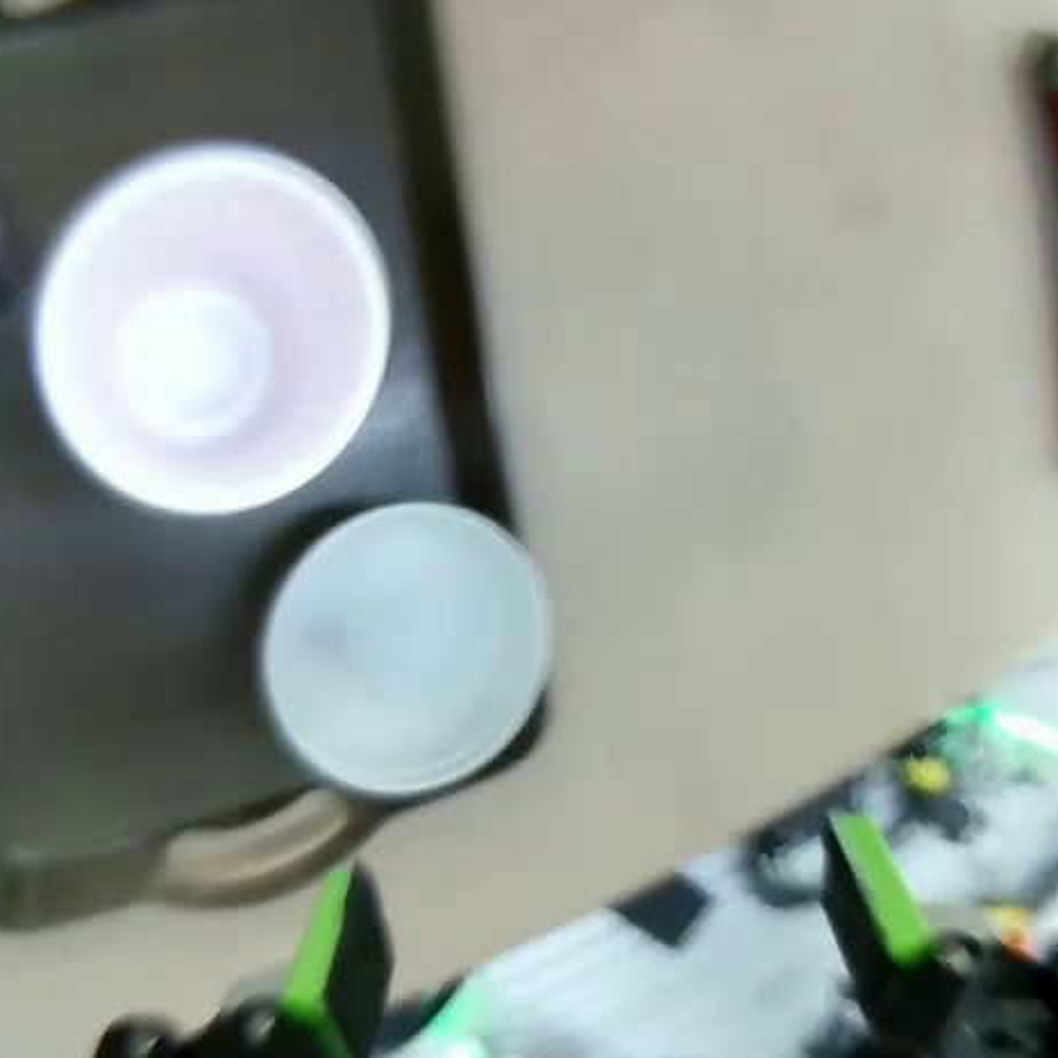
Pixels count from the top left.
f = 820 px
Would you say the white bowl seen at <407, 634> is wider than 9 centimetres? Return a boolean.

true

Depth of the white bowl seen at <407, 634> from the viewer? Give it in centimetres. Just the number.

36.4

